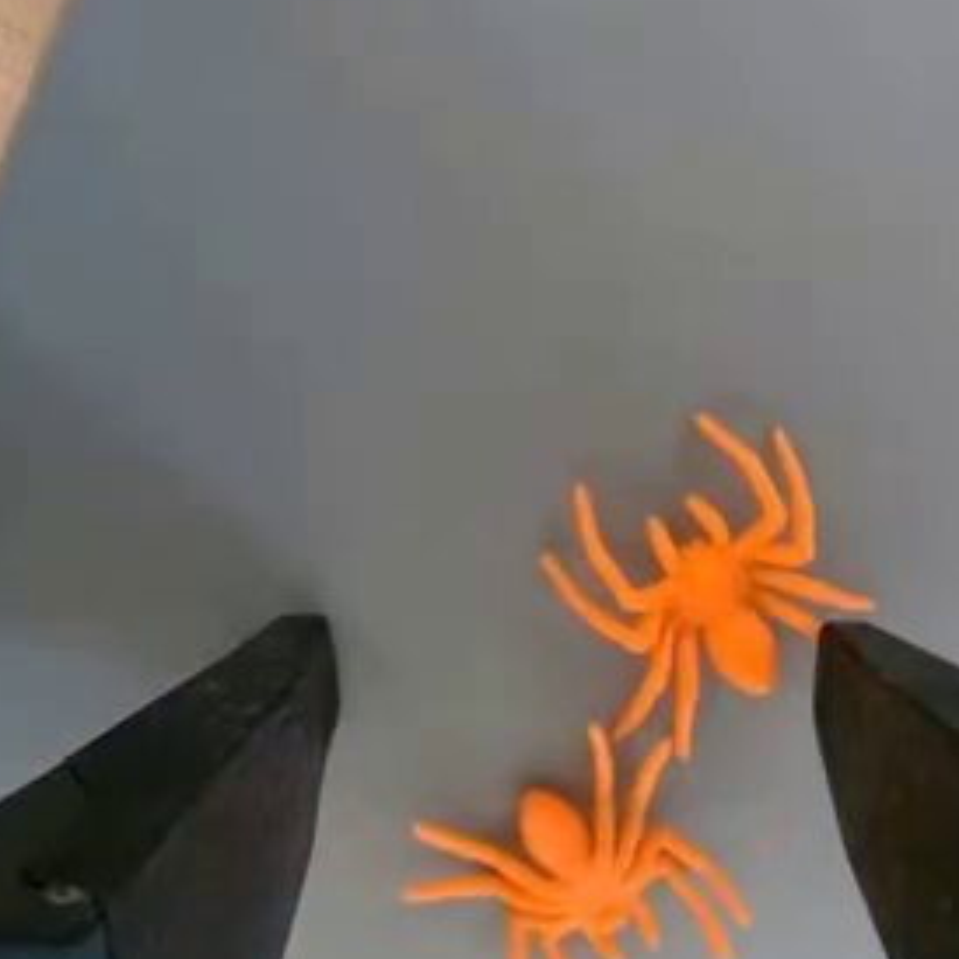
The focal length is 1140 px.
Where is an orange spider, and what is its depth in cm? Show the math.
Position in the image: (726, 572)
Opposite edges: (600, 632), (813, 525)
Size in pixels = sqrt((813 - 600)^2 + (632 - 525)^2) = 238 px
Real size: about 2.1 cm
Depth = focal length * real size / size in pixels = 1140 * 2.1 / 238 = 10.1 cm
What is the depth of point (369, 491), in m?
0.10
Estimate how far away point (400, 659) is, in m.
0.10
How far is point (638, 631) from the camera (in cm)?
10.3
